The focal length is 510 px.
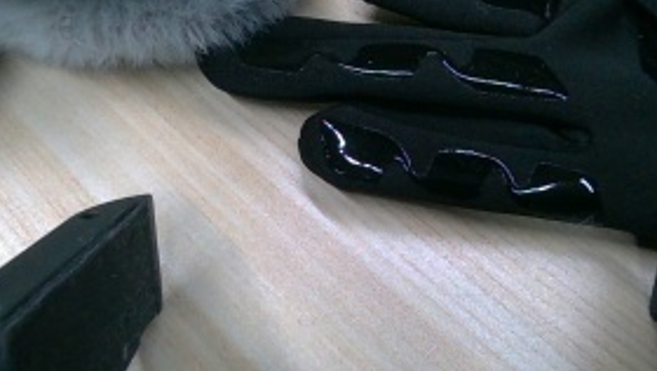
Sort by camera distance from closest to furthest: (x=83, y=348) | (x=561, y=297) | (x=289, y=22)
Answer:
(x=83, y=348), (x=561, y=297), (x=289, y=22)

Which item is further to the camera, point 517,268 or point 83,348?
point 517,268

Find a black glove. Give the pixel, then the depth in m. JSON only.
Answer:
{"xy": [561, 71], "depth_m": 0.101}

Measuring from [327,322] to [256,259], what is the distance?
1.9 centimetres

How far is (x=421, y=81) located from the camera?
10.4 cm

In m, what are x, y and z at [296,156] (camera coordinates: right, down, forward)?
(-0.007, -0.006, 0.111)

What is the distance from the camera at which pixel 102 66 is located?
12.2 centimetres

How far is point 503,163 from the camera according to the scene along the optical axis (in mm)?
99

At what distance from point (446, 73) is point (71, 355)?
81 mm

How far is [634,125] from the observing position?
3.79 inches

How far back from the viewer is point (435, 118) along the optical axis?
0.105 m

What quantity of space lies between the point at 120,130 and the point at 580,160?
0.098 meters

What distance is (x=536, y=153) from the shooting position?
9.9 cm

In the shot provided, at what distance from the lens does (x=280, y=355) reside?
0.305 feet

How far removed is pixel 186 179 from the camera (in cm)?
11.0

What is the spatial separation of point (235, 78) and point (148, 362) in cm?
6.0

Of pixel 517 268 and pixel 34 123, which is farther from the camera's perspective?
pixel 34 123

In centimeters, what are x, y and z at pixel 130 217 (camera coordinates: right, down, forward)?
(-2.9, 0.5, 7.7)
